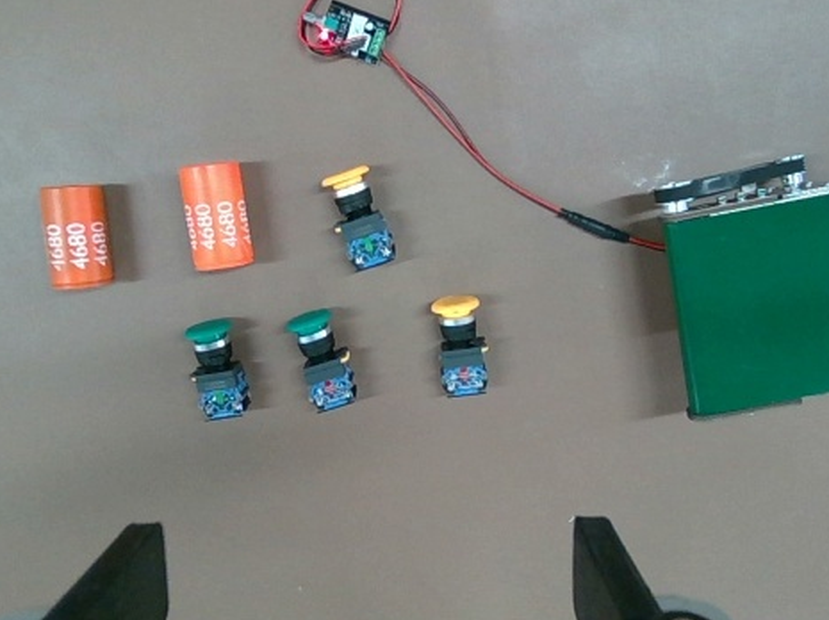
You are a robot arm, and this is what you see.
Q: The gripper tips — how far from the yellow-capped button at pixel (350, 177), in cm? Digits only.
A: 39.5
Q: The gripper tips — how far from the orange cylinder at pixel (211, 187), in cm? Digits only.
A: 41.0
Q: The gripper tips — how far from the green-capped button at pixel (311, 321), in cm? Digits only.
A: 39.8
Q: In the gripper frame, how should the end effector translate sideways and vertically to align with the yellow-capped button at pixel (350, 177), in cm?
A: left by 4.2; up by 10.5
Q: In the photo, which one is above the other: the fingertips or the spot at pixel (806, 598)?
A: the fingertips
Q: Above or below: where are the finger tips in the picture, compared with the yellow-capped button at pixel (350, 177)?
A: below
